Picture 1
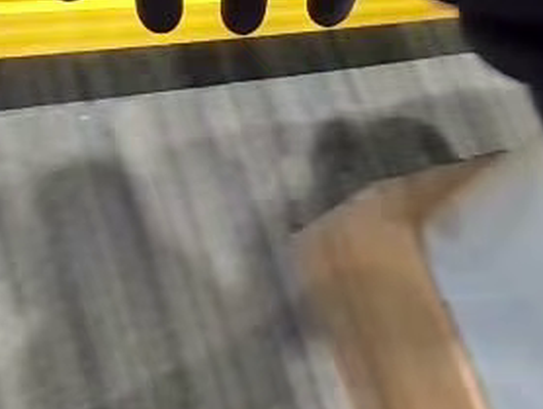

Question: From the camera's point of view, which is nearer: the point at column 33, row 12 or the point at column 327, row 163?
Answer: point at column 33, row 12

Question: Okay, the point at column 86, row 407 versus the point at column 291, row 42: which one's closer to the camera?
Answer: point at column 86, row 407

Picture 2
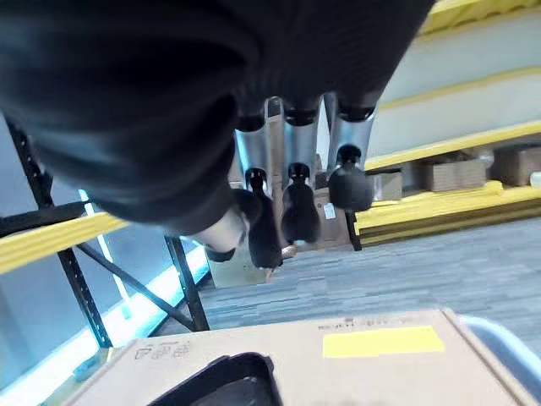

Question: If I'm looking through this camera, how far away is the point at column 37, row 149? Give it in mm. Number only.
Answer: 57

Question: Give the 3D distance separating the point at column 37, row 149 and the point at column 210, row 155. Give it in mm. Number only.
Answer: 36

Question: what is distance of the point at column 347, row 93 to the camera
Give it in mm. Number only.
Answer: 88

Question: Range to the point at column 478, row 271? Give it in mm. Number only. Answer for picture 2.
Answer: 1088

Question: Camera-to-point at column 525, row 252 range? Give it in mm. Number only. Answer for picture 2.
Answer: 1149

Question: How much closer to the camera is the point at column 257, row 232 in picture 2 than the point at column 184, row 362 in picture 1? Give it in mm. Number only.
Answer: 402

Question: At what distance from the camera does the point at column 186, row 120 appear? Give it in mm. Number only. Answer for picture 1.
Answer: 599

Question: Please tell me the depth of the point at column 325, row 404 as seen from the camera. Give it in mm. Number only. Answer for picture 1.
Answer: 540

